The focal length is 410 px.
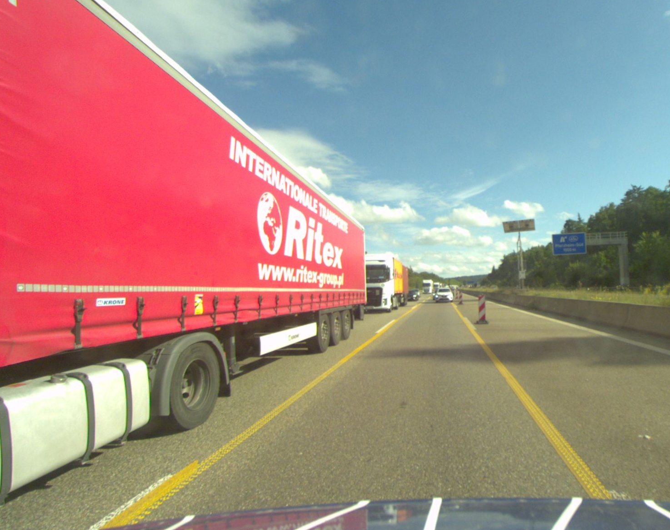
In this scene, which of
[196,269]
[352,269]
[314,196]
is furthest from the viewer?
[352,269]

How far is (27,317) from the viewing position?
11.4 feet

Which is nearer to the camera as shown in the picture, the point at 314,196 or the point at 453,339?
the point at 314,196

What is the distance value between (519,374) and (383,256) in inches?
842

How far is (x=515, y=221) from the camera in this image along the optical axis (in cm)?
3368

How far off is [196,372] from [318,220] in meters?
5.62

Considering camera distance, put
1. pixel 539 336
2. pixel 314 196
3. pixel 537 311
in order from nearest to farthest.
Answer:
1. pixel 314 196
2. pixel 539 336
3. pixel 537 311

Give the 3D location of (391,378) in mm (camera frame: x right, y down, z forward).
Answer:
(1074, 2121, 7586)

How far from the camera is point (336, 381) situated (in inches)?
303

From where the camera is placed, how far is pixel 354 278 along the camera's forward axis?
45.9 ft

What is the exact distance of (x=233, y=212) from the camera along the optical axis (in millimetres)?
6236

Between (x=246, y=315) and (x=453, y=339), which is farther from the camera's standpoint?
(x=453, y=339)

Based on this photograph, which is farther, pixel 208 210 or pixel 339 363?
pixel 339 363

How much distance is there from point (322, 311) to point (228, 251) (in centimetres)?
467

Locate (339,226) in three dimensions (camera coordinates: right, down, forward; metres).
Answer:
(0.23, -1.07, 12.13)

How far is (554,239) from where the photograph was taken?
5353 centimetres

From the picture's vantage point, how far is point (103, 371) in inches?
195

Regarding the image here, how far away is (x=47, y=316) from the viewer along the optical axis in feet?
11.8

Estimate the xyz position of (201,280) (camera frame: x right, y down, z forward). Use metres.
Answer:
(-1.48, 0.20, 5.42)

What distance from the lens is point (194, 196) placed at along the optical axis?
5397mm

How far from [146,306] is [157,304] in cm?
14

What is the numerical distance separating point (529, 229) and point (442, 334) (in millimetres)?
24885

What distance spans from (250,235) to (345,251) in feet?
21.0
